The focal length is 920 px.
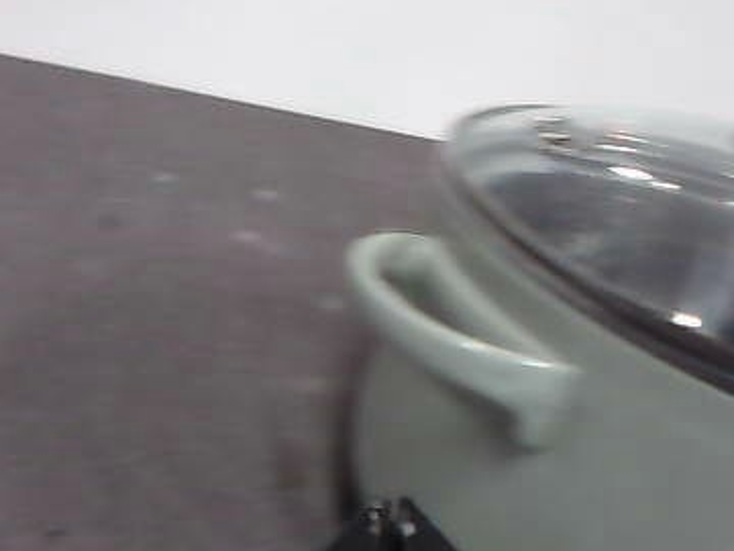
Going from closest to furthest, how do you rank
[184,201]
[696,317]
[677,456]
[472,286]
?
[677,456] < [472,286] < [696,317] < [184,201]

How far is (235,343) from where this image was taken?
0.42 metres

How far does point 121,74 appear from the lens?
0.76 m

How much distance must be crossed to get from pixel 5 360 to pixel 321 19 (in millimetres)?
469

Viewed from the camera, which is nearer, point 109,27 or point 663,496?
point 663,496

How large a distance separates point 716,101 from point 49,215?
1.977 feet

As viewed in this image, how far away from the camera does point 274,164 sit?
64.8 cm

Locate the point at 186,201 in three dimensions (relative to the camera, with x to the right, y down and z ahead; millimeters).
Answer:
(-107, -44, 559)

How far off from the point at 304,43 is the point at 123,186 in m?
0.27

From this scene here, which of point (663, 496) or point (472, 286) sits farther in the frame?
point (472, 286)

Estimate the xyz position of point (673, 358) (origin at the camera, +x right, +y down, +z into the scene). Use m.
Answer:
(0.071, 0.019, 0.211)

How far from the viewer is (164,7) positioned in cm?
74.1

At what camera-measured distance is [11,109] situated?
62.3 centimetres

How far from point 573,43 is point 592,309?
0.62 m

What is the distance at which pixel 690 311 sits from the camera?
366mm

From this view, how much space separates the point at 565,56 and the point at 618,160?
1.543 feet

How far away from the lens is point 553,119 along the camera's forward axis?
1.157 ft

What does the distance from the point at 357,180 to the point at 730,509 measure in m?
0.48

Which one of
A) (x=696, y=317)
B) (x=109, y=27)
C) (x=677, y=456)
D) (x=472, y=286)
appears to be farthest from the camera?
(x=109, y=27)

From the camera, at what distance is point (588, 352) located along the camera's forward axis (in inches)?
8.86

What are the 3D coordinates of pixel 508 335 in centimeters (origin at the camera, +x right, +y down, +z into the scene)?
(3.7, 1.6, 23.9)

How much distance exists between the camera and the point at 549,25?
786 millimetres

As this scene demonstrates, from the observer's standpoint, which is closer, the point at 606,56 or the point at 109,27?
the point at 109,27
